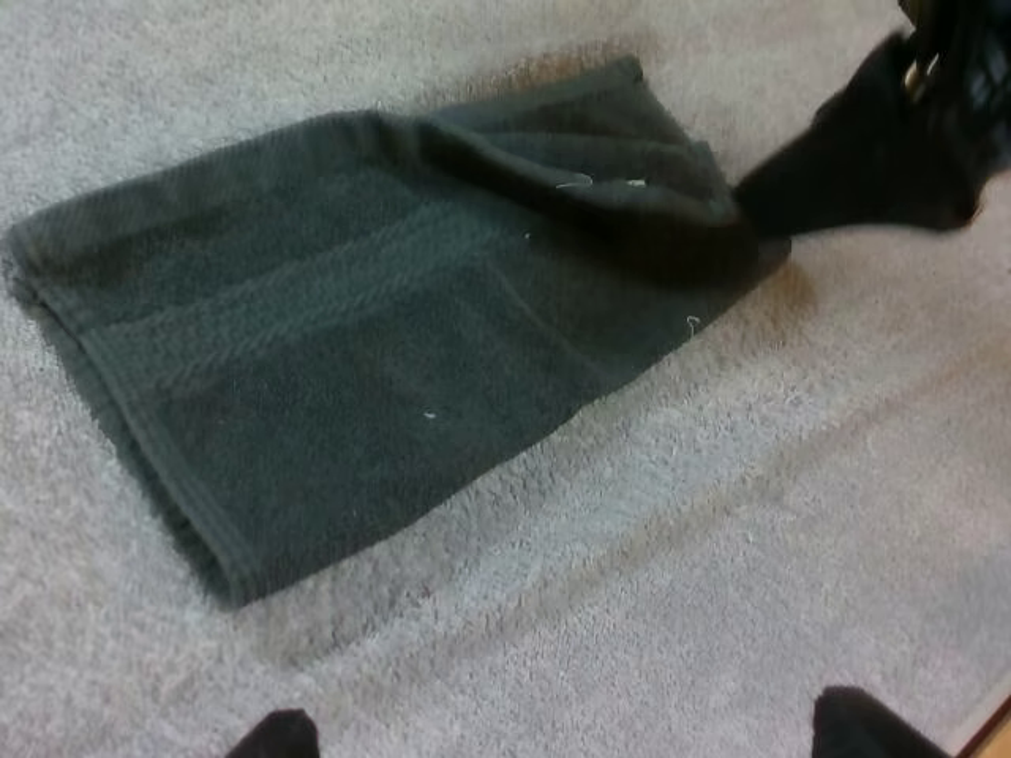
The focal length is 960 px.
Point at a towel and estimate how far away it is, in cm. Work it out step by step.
Location: (313, 322)
Opposite edges: (306, 121), (519, 452)
Apparent span = sqrt((519 - 306)**2 + (452 - 121)**2) = 394 px
Real span ~ 13.7 cm
Distance from the camera = focal length * real span / apparent span = 960 * 13.7 / 394 = 33.4 cm
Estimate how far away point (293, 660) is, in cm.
27.4
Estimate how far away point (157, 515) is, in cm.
27.1
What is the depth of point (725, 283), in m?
0.409
